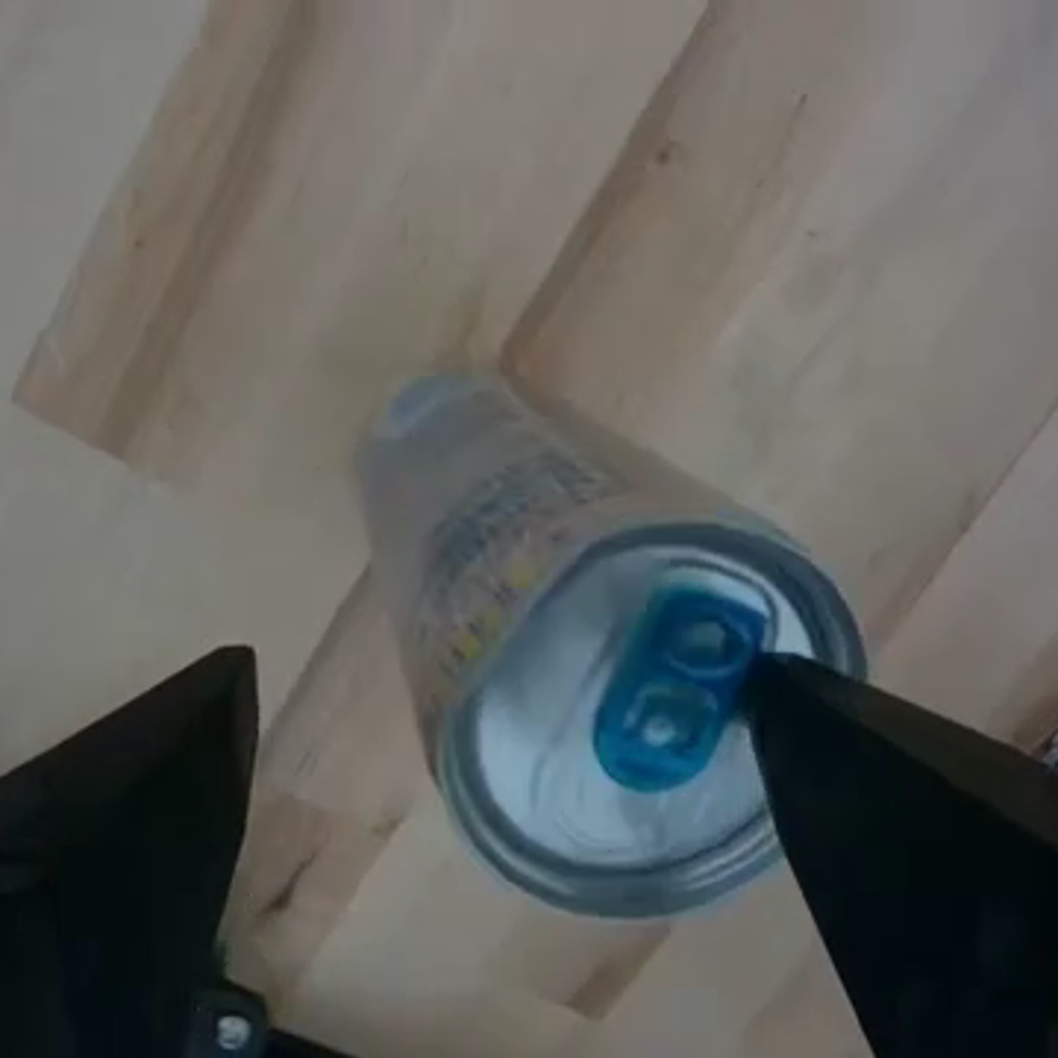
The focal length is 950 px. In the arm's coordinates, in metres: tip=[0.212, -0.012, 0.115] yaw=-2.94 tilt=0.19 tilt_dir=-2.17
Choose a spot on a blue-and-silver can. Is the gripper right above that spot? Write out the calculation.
Blue-and-silver can: pixel (598, 692)
Going straight down, the gripper lands at: (529, 704)
Offset right in the picture: about 0.008 m
Offset up in the picture: about 0.001 m
Picture right, in the arm's axes = (cos(yaw), sin(yaw)) = (cos(-2.94), sin(-2.94)) = (-0.980, -0.200)
Picture up, in the arm's axes = (-sin(yaw), cos(yaw)) = (0.200, -0.980)
Move = offset right * picture right + offset up * picture up = 0.008 * (-0.980, -0.200) + 0.001 * (0.200, -0.980) = (-0.008, -0.003) m
Goal = tip + move = (0.212, -0.012) + (-0.008, -0.003) = (0.204, -0.015) m
Distance to move = sqrt((-0.008)^2 + (-0.003)^2) = 0.009 m
Lined up (within 0.02 m)? 0.009 < 0.02, so yes
